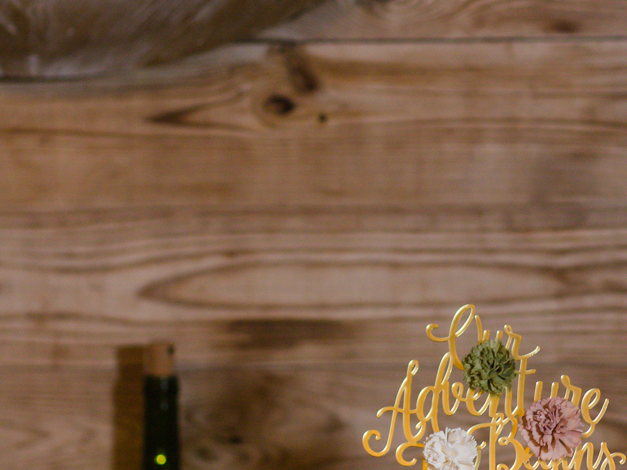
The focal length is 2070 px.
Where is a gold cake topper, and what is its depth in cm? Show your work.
Pixel: (492, 416)
Endpoints: (380, 416), (624, 455)
Apparent size = sqrt((624 - 380)^2 + (455 - 416)^2) = 247 px
True size: about 17.2 cm
Depth = focal length * true size / apparent size = 2070 * 17.2 / 247 = 144.1 cm
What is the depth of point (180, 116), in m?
1.76
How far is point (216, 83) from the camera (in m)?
1.76
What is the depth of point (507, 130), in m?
1.76
